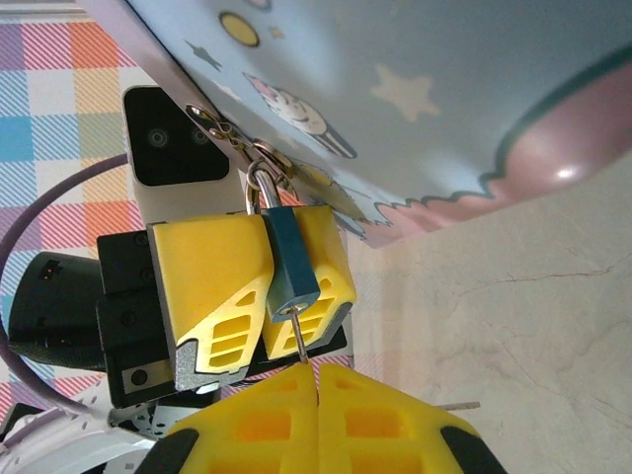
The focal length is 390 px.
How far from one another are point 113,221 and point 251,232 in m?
0.767

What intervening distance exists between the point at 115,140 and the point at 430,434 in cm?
84.1

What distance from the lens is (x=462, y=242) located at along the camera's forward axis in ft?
0.837

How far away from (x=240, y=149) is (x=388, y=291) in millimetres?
374

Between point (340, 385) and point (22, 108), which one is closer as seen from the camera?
point (340, 385)

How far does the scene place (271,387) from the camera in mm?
78

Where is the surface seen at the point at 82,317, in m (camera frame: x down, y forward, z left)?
(0.042, 0.204, 0.121)

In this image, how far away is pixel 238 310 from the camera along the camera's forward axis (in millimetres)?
99

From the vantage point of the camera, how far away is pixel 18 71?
740 mm

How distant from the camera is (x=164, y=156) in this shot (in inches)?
6.38

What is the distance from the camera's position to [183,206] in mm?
169

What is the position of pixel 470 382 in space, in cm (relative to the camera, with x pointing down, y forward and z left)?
(9.6, 25.6, -10.6)

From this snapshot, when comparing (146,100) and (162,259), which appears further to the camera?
(146,100)

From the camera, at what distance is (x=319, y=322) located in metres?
0.124

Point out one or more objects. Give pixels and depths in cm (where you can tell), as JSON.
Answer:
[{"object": "small blue padlock", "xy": [290, 265], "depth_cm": 9.0}, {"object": "light-blue cartoon box", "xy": [444, 89]}, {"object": "thin key", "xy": [299, 341]}]

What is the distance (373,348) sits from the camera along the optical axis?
547mm

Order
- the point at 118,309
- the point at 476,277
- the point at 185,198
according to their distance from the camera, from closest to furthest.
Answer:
the point at 118,309, the point at 185,198, the point at 476,277

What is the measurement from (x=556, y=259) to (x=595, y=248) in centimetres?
2.2
